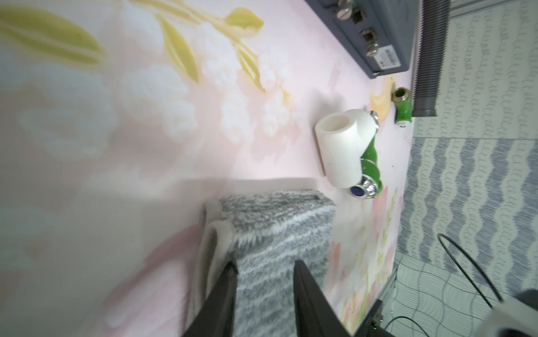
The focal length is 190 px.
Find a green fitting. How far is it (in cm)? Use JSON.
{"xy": [402, 94], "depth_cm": 34.0}
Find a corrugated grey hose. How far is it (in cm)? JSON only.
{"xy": [428, 57], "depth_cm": 41.7}
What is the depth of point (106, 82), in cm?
7.3
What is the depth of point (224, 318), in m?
0.07
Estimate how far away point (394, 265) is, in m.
0.61
